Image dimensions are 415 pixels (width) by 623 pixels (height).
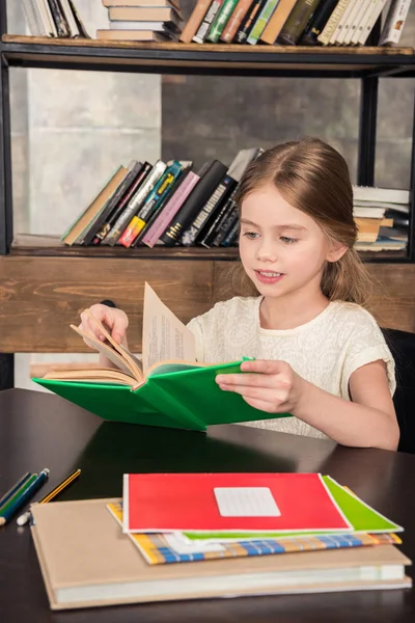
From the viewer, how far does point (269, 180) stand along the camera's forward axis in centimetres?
158

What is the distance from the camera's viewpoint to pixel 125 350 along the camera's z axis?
1241 millimetres

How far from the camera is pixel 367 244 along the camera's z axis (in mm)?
2672

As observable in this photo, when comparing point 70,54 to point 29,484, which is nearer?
point 29,484

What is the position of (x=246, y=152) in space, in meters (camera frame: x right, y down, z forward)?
(0.13, -0.53, 2.76)

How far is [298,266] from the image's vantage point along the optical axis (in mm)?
1520

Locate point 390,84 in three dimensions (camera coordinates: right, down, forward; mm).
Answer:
(866, -1073, 3924)

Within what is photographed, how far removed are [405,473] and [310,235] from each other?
1.91 ft

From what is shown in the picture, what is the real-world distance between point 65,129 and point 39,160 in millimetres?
189

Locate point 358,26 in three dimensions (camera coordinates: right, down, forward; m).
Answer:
(0.46, -0.87, 2.53)

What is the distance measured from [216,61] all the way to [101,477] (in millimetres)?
1760

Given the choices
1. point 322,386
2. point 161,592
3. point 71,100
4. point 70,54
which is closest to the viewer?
point 161,592

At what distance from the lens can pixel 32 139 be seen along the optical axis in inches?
150

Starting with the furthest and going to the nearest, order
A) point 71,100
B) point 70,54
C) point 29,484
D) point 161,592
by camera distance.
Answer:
point 71,100, point 70,54, point 29,484, point 161,592

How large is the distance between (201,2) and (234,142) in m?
1.39

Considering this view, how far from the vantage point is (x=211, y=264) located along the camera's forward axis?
8.39 ft

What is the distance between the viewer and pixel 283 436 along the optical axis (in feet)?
4.04

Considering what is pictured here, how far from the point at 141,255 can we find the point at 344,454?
1.51 m

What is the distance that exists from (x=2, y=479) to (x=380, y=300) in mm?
1735

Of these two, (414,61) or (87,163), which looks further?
(87,163)

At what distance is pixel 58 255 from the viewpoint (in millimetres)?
2572

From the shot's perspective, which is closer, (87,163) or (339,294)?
(339,294)

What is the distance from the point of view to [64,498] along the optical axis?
3.20 feet
